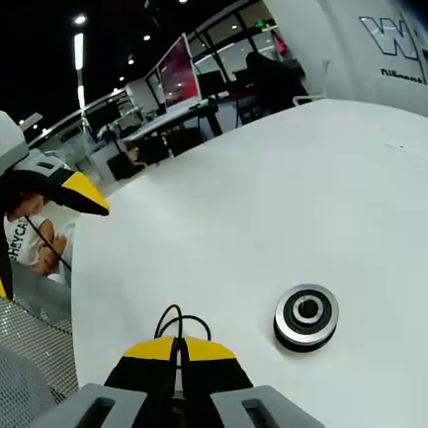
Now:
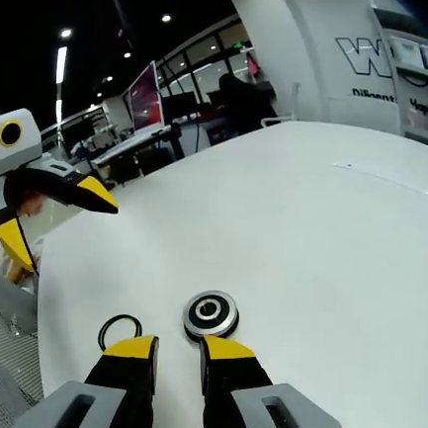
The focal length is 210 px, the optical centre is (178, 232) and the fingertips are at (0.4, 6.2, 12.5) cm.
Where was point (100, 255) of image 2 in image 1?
[136, 242]
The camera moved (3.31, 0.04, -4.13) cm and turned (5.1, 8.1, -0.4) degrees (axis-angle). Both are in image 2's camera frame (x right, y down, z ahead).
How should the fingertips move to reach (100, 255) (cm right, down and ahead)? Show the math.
Same point in image 1: (136, 242)
Lens distortion: too large to triangulate
Estimated depth ≈ 29.6 cm
Right of the camera ≈ -11.6 cm
Down from the camera ≈ 3.4 cm
Offset = (right, down, depth) − fingertips = (-11.6, 3.4, 29.6) − (0.4, 6.2, 12.5) = (-12.0, -2.8, 17.1) cm
Is that point where the fingertips would close? no
